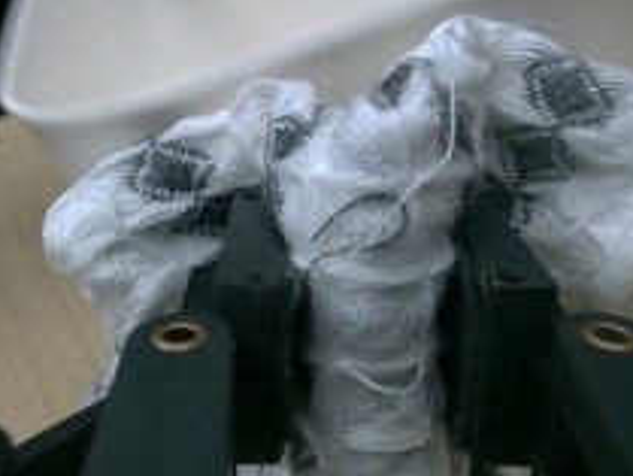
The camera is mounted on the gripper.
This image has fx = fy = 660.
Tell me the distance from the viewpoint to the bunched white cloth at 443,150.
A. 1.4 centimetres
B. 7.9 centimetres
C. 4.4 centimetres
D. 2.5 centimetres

B

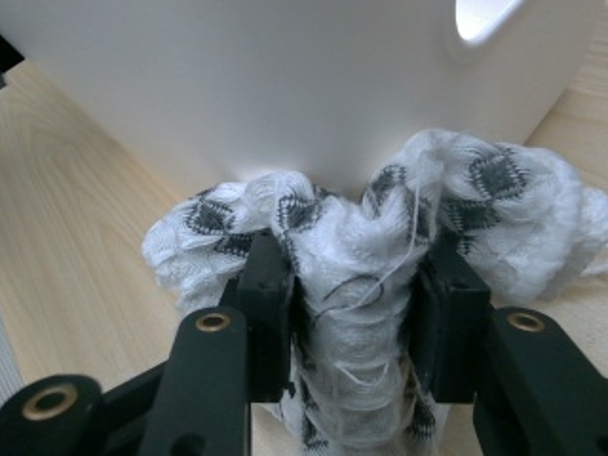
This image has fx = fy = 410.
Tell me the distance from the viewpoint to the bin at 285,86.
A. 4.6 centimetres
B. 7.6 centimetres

B

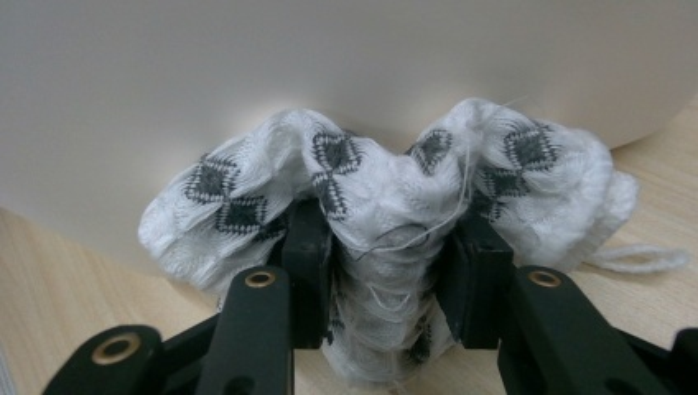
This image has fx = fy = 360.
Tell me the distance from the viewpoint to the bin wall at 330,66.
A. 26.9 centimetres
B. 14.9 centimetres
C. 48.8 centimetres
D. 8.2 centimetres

D

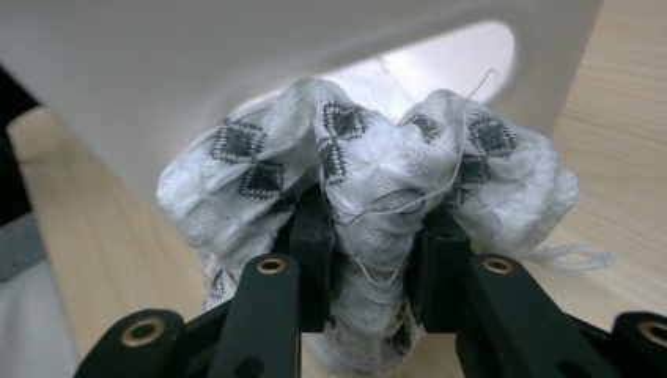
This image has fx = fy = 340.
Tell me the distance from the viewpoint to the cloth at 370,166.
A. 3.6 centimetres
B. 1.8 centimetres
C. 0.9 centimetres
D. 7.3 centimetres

D

